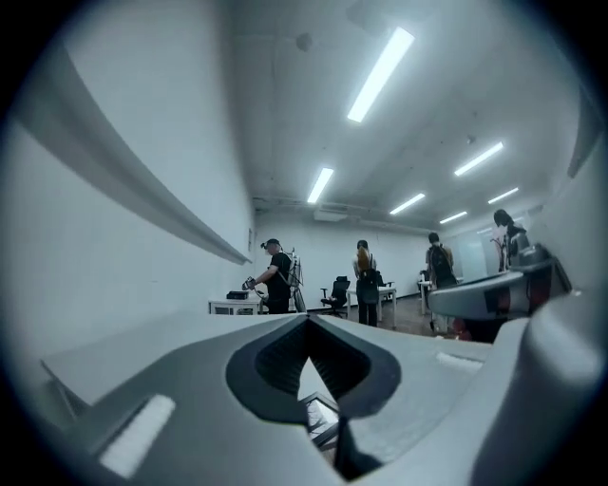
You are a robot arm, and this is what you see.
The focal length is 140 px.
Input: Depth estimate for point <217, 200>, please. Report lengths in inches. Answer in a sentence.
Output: Looking through the camera, point <217, 200> is about 49.7 in away.
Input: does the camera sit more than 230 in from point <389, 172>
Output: No.
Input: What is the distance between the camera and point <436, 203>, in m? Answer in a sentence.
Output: Point <436, 203> has a depth from the camera of 4.279 m.
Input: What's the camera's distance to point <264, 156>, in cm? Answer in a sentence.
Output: The distance from the camera to point <264, 156> is 226.8 cm.
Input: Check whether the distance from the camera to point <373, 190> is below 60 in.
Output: No.
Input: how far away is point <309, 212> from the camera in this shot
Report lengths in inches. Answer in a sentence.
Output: Measured from the camera, point <309, 212> is 174.8 in away.
